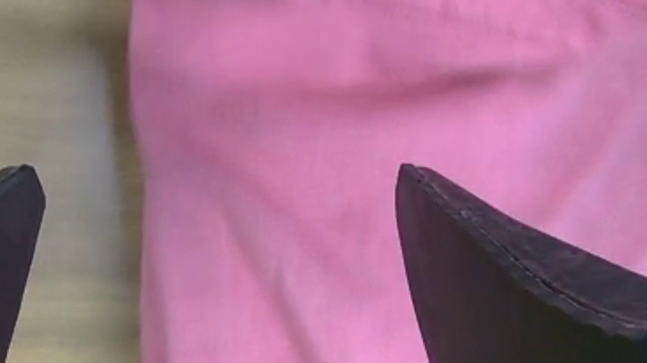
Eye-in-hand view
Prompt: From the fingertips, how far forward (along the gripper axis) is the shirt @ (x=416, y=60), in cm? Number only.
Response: 7.3

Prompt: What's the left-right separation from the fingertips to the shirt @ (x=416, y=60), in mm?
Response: 63 to the right

